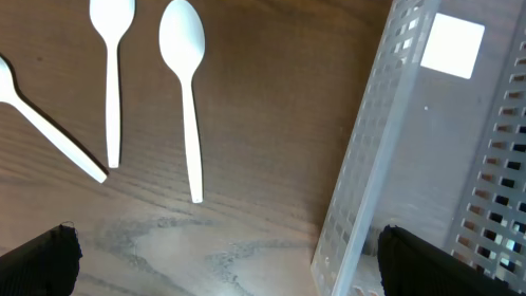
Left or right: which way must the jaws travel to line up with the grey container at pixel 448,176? right
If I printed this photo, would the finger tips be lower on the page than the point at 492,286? no
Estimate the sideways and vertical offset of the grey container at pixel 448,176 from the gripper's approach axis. right 18.7 centimeters; down 9.2 centimeters
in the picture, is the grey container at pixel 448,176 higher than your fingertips yes
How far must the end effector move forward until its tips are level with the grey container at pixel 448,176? 16.7 centimeters
